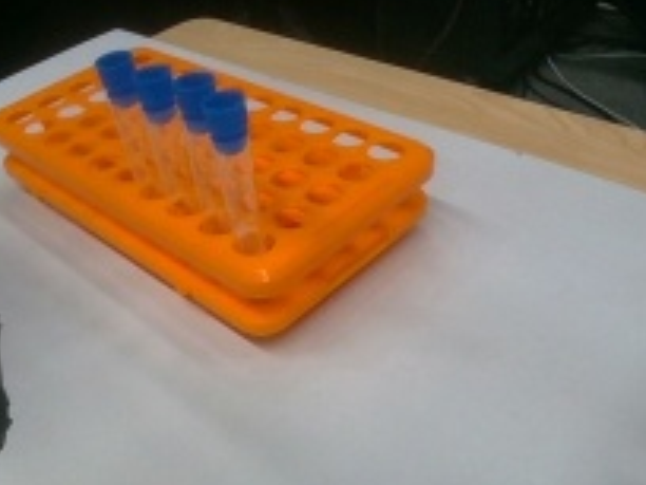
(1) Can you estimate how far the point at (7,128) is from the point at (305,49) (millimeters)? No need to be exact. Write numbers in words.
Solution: Two hundred ninety-seven millimetres
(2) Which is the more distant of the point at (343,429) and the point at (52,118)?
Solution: The point at (52,118)
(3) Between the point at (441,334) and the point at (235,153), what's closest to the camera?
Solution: The point at (235,153)
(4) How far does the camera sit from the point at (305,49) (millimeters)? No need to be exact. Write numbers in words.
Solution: Six hundred twelve millimetres
